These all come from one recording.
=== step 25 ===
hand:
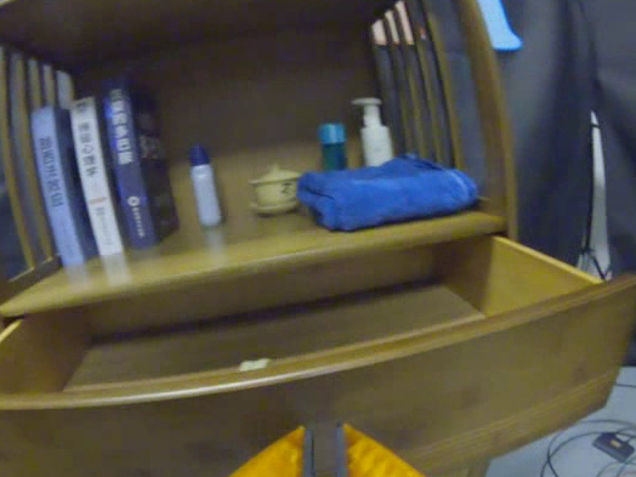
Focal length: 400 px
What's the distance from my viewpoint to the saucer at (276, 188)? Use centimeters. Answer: 57.5 cm
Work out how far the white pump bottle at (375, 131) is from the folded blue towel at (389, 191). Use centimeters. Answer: 25.2 cm
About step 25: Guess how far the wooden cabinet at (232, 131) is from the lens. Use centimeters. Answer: 65.5 cm
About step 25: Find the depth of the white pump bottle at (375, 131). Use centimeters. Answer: 60.8 cm
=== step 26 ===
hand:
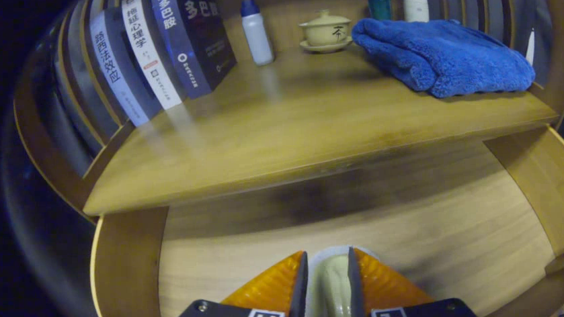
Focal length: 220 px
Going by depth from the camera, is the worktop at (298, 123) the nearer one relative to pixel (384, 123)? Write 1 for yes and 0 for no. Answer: 0
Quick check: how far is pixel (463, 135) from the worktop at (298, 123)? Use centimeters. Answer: 12.0 cm
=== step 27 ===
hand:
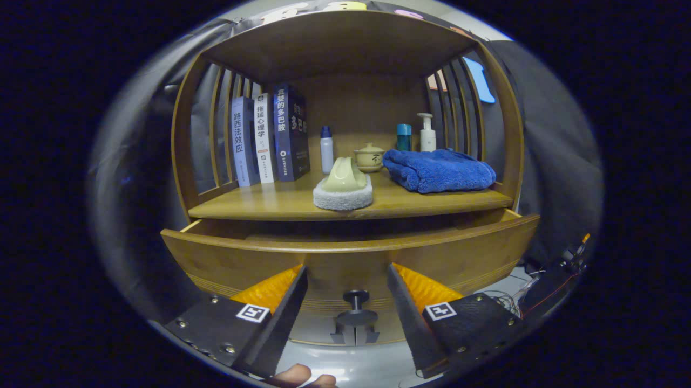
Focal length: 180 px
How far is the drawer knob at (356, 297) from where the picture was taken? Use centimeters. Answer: 13.8 cm
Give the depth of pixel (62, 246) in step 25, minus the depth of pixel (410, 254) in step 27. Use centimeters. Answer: 33.0 cm
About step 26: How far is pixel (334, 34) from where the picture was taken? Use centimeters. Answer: 26.9 cm
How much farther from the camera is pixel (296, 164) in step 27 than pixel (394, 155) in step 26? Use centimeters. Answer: 27.8 cm
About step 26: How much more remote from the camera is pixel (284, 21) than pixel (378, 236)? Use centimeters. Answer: 15.7 cm
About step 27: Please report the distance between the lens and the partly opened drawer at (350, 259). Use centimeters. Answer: 13.5 cm
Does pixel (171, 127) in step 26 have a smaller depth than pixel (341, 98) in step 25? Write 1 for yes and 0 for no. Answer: 1
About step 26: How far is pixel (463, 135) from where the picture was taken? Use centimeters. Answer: 11.0 cm
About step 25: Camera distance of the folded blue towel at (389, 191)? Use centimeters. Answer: 39.9 cm
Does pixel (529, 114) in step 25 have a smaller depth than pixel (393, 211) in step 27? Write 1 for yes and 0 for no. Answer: 0
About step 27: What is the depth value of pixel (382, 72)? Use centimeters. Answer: 41.1 cm
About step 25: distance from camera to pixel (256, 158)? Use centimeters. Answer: 67.1 cm
